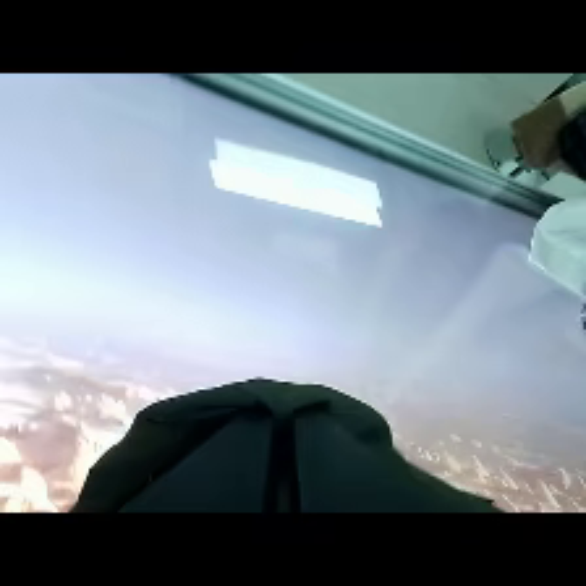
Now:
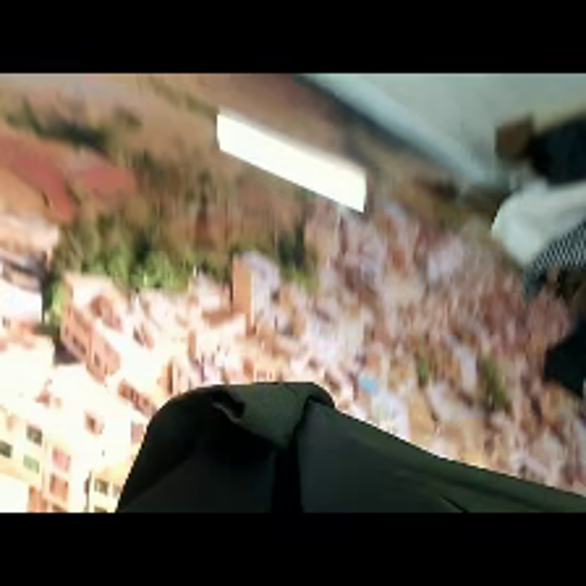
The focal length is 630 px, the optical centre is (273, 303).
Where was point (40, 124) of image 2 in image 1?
out of view
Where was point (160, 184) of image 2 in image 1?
out of view
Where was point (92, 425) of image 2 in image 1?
out of view
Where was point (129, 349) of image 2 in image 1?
out of view
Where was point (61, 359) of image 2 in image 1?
out of view
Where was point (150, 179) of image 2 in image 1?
out of view
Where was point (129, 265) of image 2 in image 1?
out of view
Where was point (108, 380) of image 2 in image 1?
out of view
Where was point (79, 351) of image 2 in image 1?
out of view
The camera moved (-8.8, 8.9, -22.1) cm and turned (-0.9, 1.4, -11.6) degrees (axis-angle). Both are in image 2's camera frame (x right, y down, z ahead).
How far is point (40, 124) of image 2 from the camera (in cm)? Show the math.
In image 1: out of view, so can't triangulate
Estimated depth ≈ 57.3 cm
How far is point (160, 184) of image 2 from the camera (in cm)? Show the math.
In image 1: out of view, so can't triangulate
Estimated depth ≈ 63.8 cm
